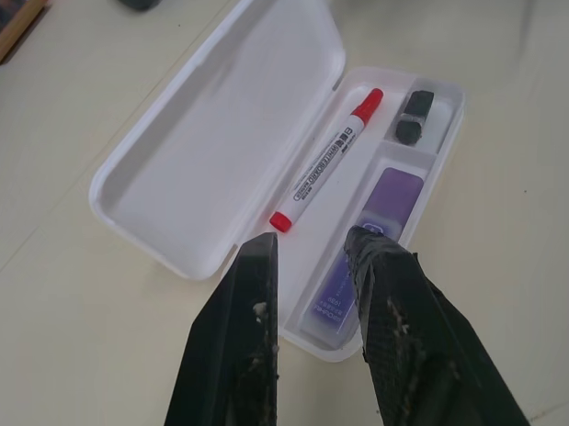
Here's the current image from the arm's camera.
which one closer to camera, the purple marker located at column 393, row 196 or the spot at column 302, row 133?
purple marker located at column 393, row 196

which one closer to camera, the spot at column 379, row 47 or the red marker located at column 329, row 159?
red marker located at column 329, row 159

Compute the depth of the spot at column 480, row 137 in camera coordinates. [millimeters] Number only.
245

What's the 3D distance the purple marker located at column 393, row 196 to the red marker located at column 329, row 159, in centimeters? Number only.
5.1

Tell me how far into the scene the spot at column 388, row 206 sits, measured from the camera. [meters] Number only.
0.225

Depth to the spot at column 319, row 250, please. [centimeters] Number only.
22.9

